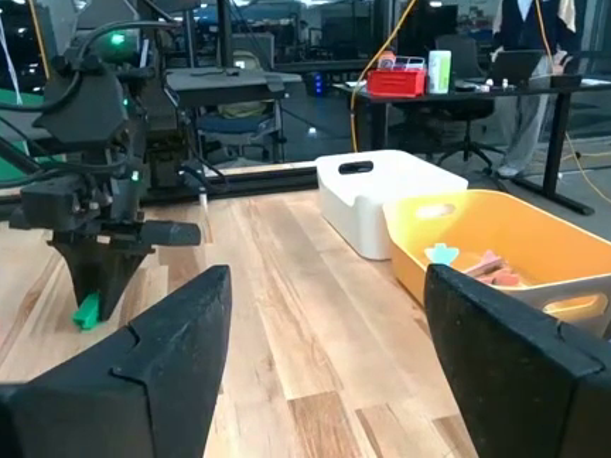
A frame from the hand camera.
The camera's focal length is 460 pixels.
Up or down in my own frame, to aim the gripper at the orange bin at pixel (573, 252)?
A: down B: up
A
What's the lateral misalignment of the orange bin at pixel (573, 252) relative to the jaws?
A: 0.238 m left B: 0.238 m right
B
